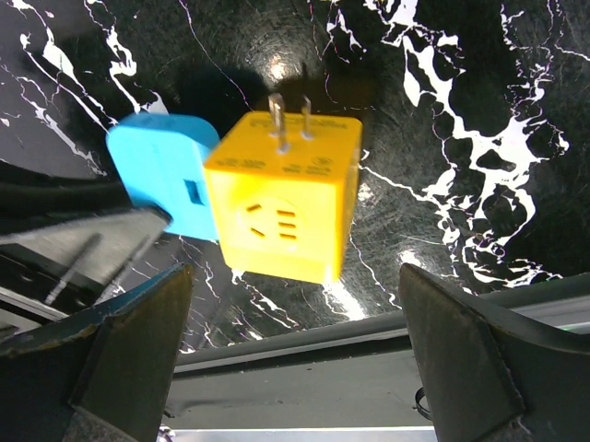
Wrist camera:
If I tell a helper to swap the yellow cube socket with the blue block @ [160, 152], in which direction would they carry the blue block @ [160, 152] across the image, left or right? right
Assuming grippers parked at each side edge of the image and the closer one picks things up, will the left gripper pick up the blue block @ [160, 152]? yes
